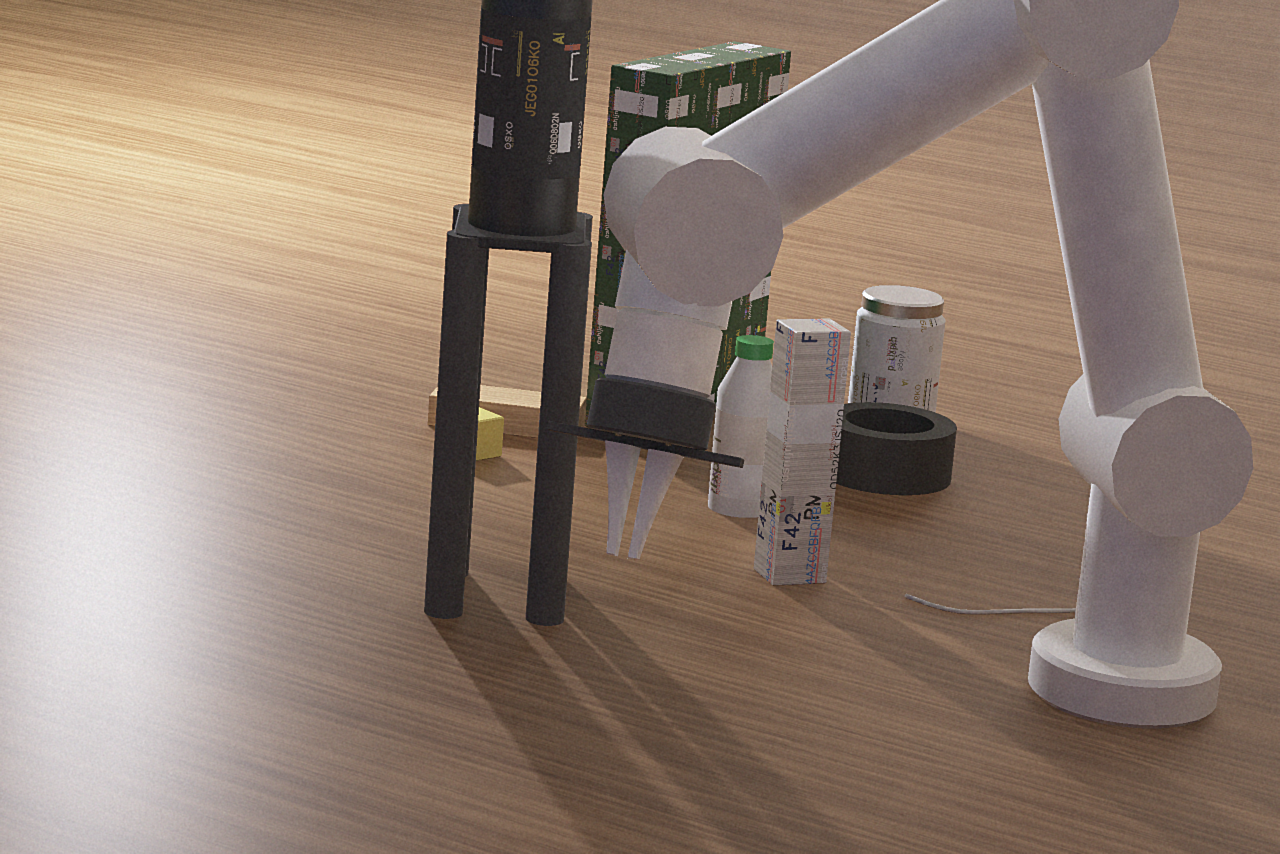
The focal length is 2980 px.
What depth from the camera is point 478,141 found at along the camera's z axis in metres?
2.055

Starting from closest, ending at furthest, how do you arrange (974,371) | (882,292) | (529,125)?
1. (529,125)
2. (882,292)
3. (974,371)

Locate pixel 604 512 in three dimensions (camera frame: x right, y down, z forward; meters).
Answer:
(-0.028, 0.068, 2.380)

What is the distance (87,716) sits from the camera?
1.890m

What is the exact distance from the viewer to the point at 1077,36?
1.871 metres

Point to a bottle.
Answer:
(742, 428)

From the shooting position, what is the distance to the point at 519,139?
203.5 cm

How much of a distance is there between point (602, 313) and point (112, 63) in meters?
1.814

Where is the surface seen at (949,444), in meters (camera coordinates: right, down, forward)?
(0.260, 0.015, 2.504)

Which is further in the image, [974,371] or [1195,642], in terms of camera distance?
[974,371]

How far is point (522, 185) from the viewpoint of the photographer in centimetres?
204.3

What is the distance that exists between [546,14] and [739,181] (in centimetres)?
19.5

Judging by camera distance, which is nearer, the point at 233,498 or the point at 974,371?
the point at 233,498

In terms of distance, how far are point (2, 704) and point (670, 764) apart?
426 millimetres

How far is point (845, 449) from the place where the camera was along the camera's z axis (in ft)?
8.175

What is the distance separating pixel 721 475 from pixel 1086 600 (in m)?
0.436

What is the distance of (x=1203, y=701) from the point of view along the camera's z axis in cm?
202.4

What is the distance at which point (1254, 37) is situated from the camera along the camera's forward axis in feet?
17.628
